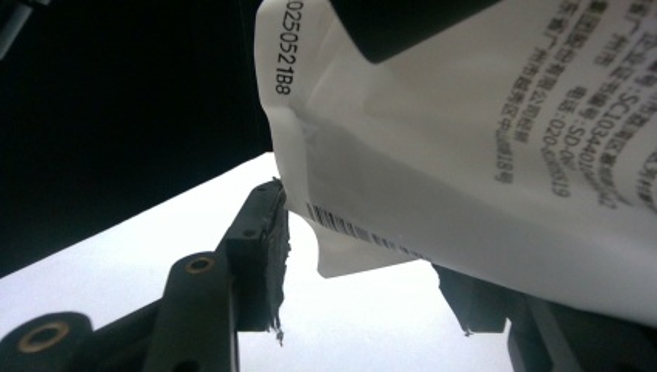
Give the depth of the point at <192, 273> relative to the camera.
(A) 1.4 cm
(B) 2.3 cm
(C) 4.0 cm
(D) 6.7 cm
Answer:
D
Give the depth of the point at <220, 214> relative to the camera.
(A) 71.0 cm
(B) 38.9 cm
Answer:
B
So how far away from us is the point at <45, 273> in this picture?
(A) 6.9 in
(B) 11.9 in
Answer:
B
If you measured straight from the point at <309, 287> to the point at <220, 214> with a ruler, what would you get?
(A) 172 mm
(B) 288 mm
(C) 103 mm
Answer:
A
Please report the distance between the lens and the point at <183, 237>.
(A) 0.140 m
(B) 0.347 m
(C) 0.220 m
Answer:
B
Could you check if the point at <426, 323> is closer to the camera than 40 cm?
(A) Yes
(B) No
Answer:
A
